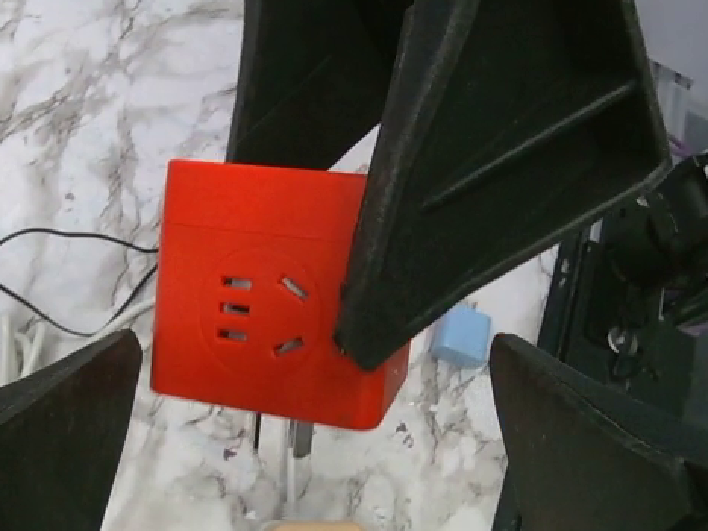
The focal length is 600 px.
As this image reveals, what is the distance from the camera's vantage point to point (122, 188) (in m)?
0.50

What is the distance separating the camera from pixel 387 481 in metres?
0.45

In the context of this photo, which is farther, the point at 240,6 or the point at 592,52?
the point at 240,6

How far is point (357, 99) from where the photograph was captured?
0.678 ft

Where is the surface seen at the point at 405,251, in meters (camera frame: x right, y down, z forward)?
(0.011, -0.003, 0.123)

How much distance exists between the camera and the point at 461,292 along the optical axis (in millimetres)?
132

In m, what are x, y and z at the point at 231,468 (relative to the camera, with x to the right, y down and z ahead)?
(-0.089, 0.147, 0.427)

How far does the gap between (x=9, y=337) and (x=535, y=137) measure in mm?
421

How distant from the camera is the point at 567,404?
99 millimetres

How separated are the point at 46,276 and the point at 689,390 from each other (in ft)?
1.88

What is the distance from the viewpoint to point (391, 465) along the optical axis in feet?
1.51

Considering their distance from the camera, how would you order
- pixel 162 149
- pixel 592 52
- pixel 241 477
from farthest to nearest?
1. pixel 162 149
2. pixel 241 477
3. pixel 592 52

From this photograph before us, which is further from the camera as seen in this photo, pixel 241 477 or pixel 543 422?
pixel 241 477

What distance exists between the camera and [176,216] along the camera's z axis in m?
0.14

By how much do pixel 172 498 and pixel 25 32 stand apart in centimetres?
43.3

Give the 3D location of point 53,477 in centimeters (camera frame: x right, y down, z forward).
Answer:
(-5.3, 3.7, 10.3)

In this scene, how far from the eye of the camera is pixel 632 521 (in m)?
0.08

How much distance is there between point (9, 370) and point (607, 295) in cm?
51.5

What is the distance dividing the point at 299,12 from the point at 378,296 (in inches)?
4.28

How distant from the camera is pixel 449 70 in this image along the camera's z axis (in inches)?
4.25

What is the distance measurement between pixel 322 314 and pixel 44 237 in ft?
1.33

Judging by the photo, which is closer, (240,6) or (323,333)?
(323,333)

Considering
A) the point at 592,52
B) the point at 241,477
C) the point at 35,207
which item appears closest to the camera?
the point at 592,52
